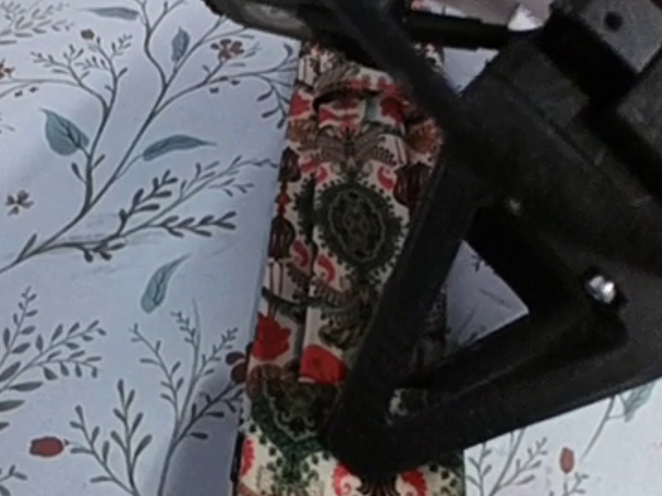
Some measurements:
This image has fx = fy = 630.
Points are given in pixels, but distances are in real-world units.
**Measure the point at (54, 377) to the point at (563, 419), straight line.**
It's about 15.3 centimetres.

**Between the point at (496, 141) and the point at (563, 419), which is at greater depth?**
The point at (563, 419) sits farther back.

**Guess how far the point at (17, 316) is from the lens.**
That's 17.3 centimetres.

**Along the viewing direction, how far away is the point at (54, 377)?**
Maybe 16.3 centimetres.

